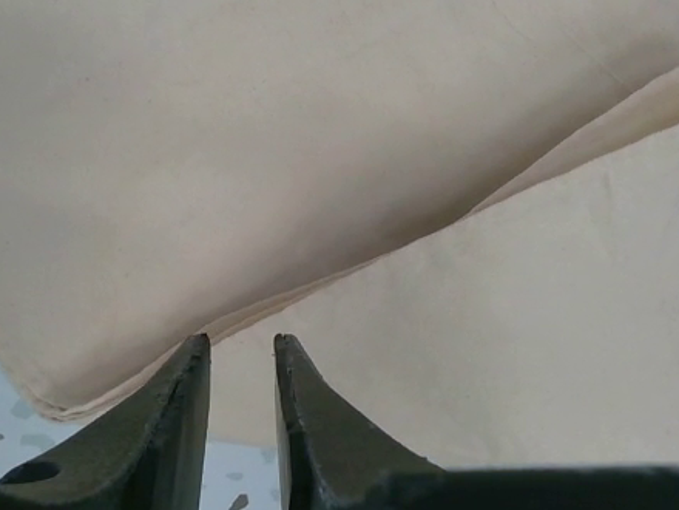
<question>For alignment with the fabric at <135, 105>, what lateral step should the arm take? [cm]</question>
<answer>left: 5.0 cm</answer>
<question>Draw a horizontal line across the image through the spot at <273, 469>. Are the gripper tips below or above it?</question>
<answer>above</answer>
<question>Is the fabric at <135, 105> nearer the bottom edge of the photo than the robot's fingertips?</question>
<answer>no</answer>
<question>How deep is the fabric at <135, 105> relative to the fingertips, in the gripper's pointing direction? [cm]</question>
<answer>12.7 cm</answer>
